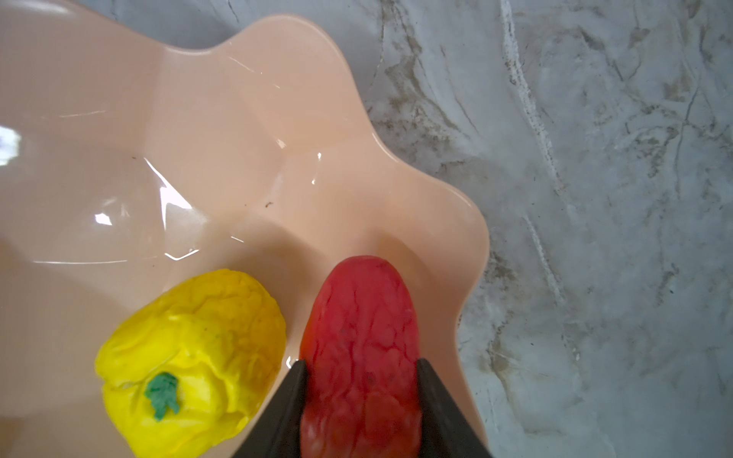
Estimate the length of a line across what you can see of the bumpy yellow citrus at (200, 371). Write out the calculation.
True size ≈ 6.0 cm
Edges: (153, 301), (241, 430)
Size in the image = √((241 − 153)² + (430 − 301)²) = 156 px
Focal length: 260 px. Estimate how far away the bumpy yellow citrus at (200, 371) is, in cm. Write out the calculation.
Depth = focal length × true size ÷ size in the image = 260 × 6.0 ÷ 156 = 10.0 cm
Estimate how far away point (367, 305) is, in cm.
9.3
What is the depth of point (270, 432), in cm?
6.3
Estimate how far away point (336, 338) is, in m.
0.087
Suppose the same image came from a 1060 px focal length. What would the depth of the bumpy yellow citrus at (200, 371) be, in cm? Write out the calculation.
Depth = focal length × true size ÷ size in the image = 1060 × 6.0 ÷ 156 = 40.8 cm
